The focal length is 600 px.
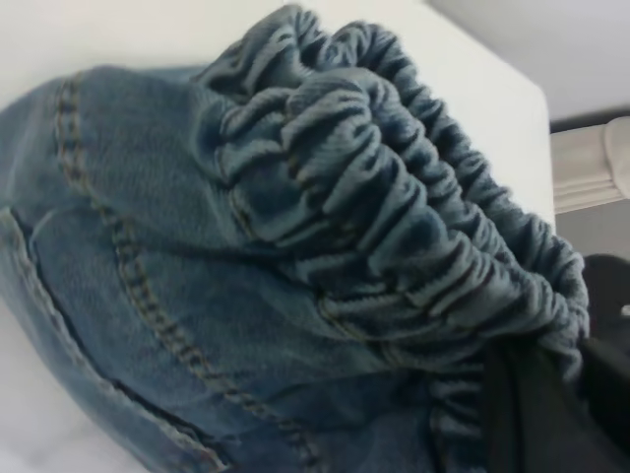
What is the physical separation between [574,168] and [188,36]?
103.3 centimetres

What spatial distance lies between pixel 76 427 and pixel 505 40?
0.85 metres

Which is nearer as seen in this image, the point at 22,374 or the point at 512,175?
the point at 22,374

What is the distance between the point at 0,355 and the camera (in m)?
0.32

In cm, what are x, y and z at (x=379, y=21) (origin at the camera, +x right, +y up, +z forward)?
(6.0, 23.0, 62.6)

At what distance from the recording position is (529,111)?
0.88 meters

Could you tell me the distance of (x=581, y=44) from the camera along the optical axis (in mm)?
967

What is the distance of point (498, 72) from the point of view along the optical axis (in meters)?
0.82

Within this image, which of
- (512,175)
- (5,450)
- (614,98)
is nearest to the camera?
(5,450)

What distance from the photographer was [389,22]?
641 millimetres

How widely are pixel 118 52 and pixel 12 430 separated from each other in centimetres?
23.5

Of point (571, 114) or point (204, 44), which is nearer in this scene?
point (204, 44)

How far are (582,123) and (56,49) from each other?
1.21 metres

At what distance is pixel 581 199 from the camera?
1298mm

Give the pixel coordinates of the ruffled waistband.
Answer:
(395,198)

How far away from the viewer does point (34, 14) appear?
1.161 ft

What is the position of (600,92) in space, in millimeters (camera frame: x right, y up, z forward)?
(530, 288, 1157)

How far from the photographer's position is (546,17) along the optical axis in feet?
2.89
